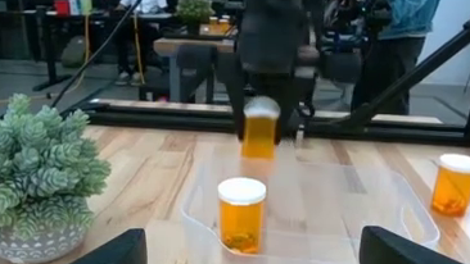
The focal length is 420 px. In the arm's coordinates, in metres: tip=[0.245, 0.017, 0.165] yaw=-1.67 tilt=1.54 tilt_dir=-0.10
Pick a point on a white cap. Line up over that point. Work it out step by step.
White cap: pixel (240, 190)
Where the gripper would land: below the image
Gap right in the image ≈ 0.012 m
Gap up in the image ≈ 0.269 m
Image right, in the arm's axes = (cos(yaw), sin(yaw)) = (cos(-1.67), sin(-1.67)) = (-0.099, -0.995)
Image up, in the arm's axes = (-sin(yaw), cos(yaw)) = (0.995, -0.099)
Move = gap right × image right + gap up × image up = 0.012 × (-0.099, -0.995) + 0.269 × (0.995, -0.099) = (0.266, -0.039) m
New position = tip + move = (0.245, 0.017) + (0.266, -0.039) = (0.511, -0.022) m
Distance to move = √(0.266² + (-0.039)²) = 0.269 m
Lined up before the move (within 0.02 m)? 0.269 ≥ 0.02, so no
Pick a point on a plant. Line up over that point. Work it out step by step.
Plant: pixel (16, 176)
Where the gripper would land: below the image
Gap right in the image ≈ -0.175 m
Gap up in the image ≈ 0.219 m
Image right, in the arm's axes = (cos(yaw), sin(yaw)) = (cos(-1.67), sin(-1.67)) = (-0.099, -0.995)
Image up, in the arm's axes = (-sin(yaw), cos(yaw)) = (0.995, -0.099)
Move = gap right × image right + gap up × image up = -0.175 × (-0.099, -0.995) + 0.219 × (0.995, -0.099) = (0.235, 0.152) m
New position = tip + move = (0.245, 0.017) + (0.235, 0.152) = (0.480, 0.169) m
Distance to move = √(0.235² + 0.152²) = 0.280 m
Lined up before the move (within 0.02 m)? 0.280 ≥ 0.02, so no
